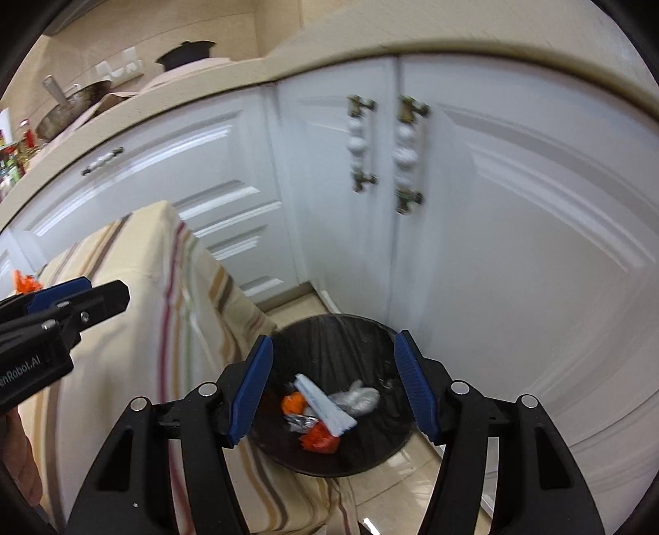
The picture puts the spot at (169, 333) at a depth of 20.7 centimeters.
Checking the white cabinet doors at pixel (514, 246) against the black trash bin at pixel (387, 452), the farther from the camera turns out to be the black trash bin.
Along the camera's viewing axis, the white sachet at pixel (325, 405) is 35.8 centimeters out.
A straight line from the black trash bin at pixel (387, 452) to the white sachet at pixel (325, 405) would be 12.9 centimeters long.
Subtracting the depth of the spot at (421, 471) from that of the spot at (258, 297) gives 31.6 centimeters.
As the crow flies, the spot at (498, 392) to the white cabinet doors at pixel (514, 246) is 17.5 centimeters.
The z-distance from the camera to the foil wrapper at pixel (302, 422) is 36.4 centimeters.
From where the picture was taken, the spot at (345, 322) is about 42.3 centimeters away.
